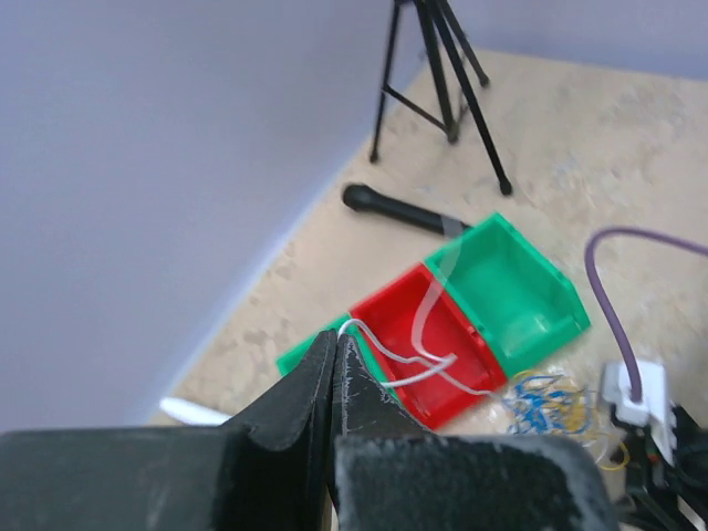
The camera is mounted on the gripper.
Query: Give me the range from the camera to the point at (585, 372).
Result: 20.5 in.
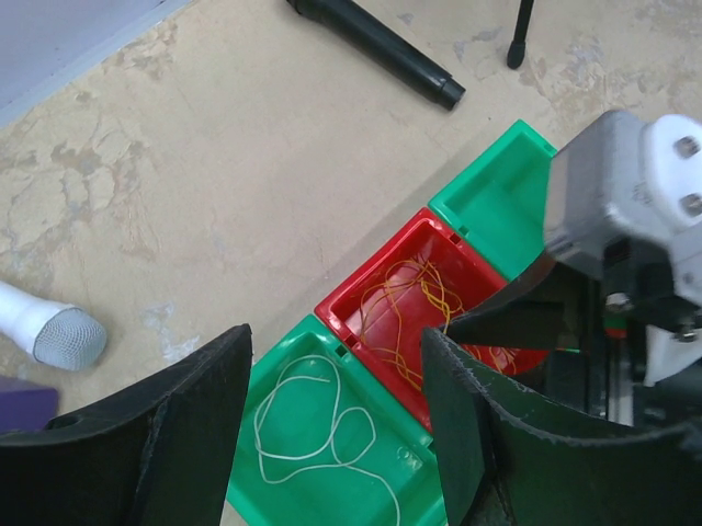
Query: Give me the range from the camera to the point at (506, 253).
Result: 16.1 in.
